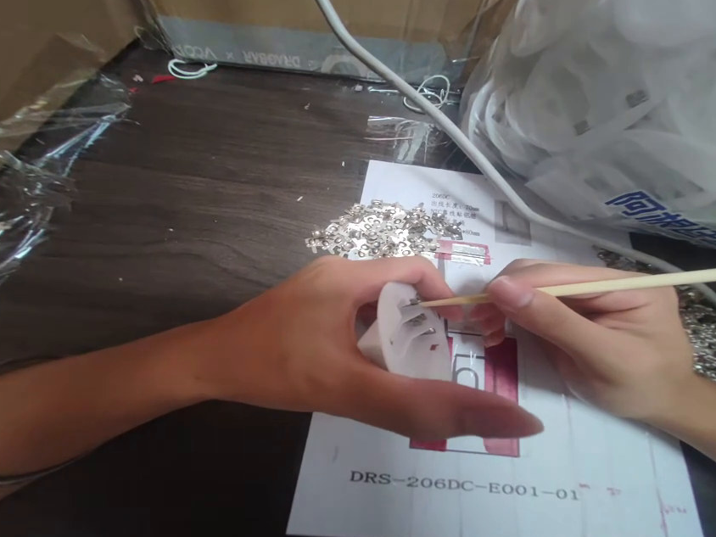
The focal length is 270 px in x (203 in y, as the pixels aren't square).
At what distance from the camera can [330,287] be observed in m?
0.10

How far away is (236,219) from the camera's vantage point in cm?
18.7

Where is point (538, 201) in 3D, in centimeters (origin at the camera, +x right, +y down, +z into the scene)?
(13.4, -6.6, 19.2)

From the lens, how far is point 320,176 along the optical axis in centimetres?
20.3

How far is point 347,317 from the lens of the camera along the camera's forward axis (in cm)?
9.8

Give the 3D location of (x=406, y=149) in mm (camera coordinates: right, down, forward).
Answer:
(40, -129, 217)

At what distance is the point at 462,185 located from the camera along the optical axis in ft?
0.68

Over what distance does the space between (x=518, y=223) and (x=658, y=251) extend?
0.361 ft

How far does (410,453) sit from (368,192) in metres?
0.21

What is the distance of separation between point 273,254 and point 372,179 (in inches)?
4.21

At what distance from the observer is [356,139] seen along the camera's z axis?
0.716 feet

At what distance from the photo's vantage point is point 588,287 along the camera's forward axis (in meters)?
0.10

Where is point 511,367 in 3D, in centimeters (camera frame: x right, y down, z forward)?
(9.2, 8.0, 15.7)

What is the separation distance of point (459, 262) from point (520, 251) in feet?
0.16

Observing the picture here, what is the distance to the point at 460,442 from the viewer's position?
0.14 meters

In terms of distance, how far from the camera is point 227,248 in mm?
178

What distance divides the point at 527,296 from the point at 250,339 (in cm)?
10.8
